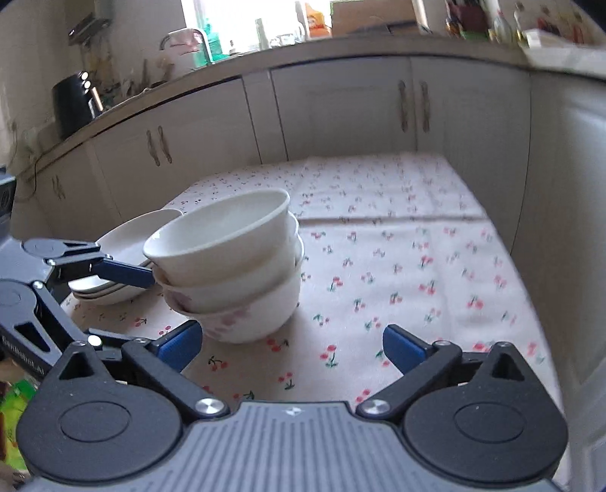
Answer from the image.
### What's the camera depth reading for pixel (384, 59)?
Pixel (384, 59) sits 57 cm from the camera.

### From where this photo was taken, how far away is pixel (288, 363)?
Seen from the camera, pixel (288, 363) lies at a depth of 19 cm.

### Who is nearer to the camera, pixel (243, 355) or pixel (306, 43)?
Comparing pixel (243, 355) with pixel (306, 43), the nearer to the camera is pixel (243, 355).

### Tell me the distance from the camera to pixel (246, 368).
The camera depth at pixel (246, 368) is 19 cm.

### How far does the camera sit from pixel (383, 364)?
The z-distance from the camera to pixel (383, 364) is 17 cm.

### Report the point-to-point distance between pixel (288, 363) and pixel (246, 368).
Going straight from pixel (288, 363) to pixel (246, 368) covers 3 cm.

